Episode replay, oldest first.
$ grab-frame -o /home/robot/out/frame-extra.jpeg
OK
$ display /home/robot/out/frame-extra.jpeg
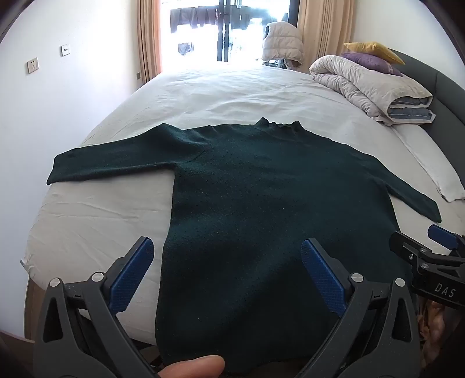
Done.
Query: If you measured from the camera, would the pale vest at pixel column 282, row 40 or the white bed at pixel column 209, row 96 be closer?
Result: The white bed
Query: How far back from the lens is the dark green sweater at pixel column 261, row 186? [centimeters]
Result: Roughly 31.3 centimetres
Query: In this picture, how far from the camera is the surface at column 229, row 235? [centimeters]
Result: Roughly 24.6 centimetres
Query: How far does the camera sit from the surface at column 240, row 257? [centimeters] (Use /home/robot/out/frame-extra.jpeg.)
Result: Roughly 22.4 centimetres
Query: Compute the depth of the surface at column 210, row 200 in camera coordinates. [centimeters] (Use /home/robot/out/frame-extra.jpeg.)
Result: Roughly 28.5 centimetres
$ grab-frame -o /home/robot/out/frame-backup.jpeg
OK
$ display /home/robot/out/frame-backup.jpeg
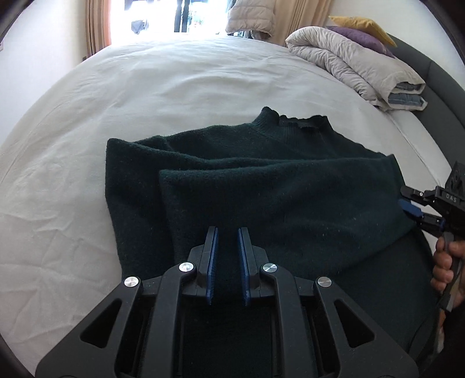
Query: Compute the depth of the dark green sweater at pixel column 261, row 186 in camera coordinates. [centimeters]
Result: Roughly 14.2 centimetres
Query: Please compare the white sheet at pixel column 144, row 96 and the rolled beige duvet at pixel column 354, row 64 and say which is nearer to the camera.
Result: The white sheet
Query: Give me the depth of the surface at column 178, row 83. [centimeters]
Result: Roughly 26.6 centimetres
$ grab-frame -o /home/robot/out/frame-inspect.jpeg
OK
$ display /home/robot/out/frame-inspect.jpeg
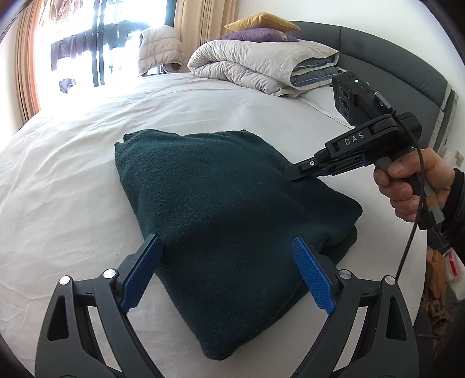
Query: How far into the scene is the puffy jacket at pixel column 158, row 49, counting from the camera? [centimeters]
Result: Roughly 139.2 centimetres
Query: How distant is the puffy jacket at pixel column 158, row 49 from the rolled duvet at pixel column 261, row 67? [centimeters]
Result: Roughly 129.9 centimetres
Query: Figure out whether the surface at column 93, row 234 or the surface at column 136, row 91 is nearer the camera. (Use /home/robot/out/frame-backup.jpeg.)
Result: The surface at column 93, row 234
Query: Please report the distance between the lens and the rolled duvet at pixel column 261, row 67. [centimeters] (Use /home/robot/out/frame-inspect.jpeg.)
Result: Roughly 88.2 centimetres
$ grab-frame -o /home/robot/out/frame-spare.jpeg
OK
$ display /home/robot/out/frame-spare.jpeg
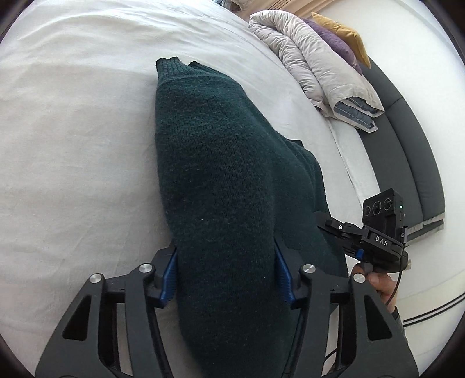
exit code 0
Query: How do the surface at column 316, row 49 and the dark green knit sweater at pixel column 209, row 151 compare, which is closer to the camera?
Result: The dark green knit sweater at pixel column 209, row 151
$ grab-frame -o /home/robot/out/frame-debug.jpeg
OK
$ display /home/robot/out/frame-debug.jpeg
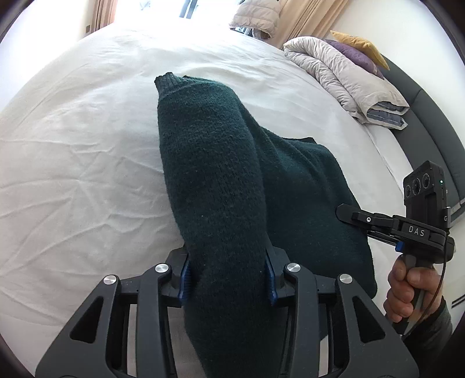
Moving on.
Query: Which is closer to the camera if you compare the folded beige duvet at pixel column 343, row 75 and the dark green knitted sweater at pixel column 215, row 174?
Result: The dark green knitted sweater
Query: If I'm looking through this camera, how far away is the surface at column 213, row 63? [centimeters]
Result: Roughly 43.2 centimetres
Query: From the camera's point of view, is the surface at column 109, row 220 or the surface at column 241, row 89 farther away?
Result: The surface at column 241, row 89
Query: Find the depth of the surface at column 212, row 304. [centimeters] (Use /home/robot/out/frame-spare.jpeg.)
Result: Roughly 7.6 centimetres
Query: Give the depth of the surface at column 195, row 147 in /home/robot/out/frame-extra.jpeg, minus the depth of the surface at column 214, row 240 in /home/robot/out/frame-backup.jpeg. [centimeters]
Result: 26.1 centimetres
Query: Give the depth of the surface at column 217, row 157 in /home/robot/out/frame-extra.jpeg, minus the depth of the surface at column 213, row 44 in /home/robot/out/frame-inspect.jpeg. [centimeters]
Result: -67.3 centimetres
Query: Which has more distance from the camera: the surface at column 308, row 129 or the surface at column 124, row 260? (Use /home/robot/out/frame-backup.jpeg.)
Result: The surface at column 308, row 129
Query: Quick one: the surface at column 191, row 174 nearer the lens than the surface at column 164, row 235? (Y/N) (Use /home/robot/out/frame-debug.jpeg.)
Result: Y
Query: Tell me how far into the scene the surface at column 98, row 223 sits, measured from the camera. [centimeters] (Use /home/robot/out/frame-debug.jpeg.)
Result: Roughly 13.2 centimetres
